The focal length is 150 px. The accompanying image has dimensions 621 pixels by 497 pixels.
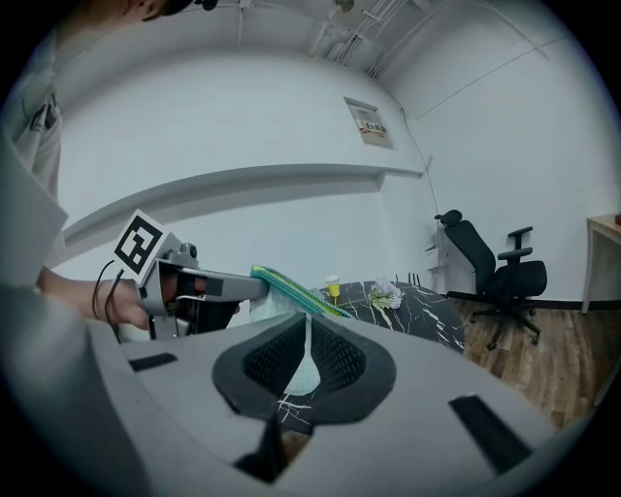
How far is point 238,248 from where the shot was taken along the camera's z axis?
2.520 feet

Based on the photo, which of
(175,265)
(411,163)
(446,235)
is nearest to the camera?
(175,265)

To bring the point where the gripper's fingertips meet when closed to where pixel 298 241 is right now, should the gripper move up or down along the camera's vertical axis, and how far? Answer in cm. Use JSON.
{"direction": "up", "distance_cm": 7.3}

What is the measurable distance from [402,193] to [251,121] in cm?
129.4

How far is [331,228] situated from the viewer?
3.224 ft

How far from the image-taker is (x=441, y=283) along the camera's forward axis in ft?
4.175

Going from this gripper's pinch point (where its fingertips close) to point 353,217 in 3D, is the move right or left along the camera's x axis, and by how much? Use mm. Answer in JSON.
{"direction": "right", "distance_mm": 329}

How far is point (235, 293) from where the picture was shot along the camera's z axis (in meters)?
0.151

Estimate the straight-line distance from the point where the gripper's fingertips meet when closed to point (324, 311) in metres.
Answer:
0.076

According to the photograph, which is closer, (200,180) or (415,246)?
(200,180)

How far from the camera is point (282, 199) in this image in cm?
87.9

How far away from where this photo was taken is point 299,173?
0.884 m

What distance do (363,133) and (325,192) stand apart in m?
0.675

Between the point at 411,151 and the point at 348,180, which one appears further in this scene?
the point at 411,151

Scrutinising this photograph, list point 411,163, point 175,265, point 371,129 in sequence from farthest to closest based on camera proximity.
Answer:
point 411,163 > point 371,129 > point 175,265

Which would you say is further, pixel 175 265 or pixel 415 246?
pixel 415 246

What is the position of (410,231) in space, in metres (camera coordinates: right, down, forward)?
(0.914, -0.117, 1.180)

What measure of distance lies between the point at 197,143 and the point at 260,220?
572 millimetres

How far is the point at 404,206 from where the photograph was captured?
3.801ft

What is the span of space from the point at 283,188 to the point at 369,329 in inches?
36.44

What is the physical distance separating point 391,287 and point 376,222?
0.740 m

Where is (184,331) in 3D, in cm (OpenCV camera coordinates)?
(-14.2, 9.9, 12.1)

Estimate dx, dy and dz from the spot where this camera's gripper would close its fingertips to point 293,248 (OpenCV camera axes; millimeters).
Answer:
(-96, -25, 774)

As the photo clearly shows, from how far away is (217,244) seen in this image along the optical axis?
730mm

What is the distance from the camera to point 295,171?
84.5cm

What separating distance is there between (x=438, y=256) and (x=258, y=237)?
5.422ft

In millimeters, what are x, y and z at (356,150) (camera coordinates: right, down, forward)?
(332, -674, 927)
